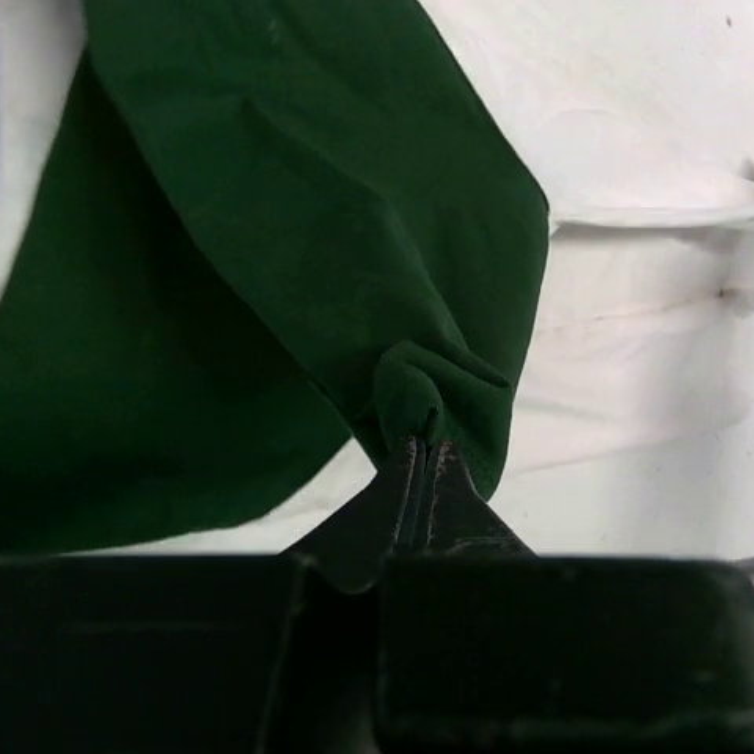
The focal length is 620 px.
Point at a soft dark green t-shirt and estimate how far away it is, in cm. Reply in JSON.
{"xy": [281, 255], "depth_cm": 23.4}
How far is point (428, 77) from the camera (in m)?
0.310
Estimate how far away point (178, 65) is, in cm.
24.1
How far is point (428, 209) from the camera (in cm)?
31.1
